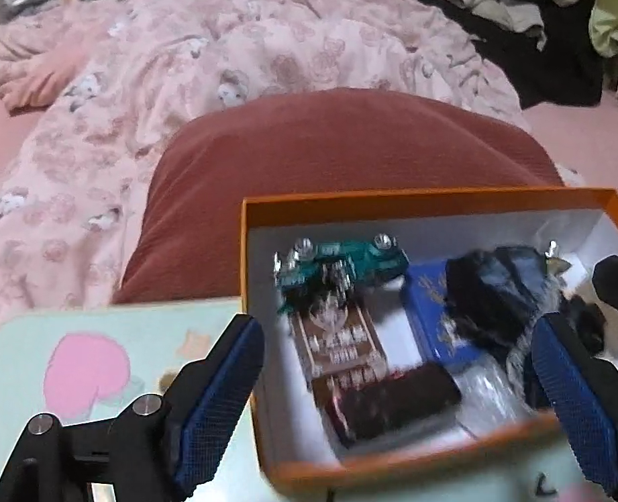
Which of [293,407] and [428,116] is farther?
[428,116]

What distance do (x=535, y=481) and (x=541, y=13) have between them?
115.1 cm

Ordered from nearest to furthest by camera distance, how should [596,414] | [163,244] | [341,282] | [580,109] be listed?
1. [596,414]
2. [341,282]
3. [163,244]
4. [580,109]

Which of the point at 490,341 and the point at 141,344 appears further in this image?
the point at 141,344

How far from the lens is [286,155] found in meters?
0.255

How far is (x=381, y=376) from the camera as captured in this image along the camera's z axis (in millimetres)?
185

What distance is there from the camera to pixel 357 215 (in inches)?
8.14

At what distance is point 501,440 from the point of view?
0.405ft

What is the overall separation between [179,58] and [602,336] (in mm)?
572

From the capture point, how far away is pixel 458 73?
70.2cm

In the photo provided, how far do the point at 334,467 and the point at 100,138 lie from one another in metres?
0.541

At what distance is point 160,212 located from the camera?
0.257m

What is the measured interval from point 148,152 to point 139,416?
1.601 feet

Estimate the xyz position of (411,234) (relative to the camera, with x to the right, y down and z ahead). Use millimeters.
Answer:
(55, -9, 216)

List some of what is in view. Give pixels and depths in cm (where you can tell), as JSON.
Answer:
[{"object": "pale green worktop", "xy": [30, 357]}, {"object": "toy car", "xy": [332, 266], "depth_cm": 20.1}, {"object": "blue card", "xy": [439, 317], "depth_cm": 19.4}]

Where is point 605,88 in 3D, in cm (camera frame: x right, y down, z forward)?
(74.5, -41.3, 80.0)

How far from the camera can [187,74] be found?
48.9cm

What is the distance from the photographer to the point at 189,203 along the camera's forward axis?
0.817 ft
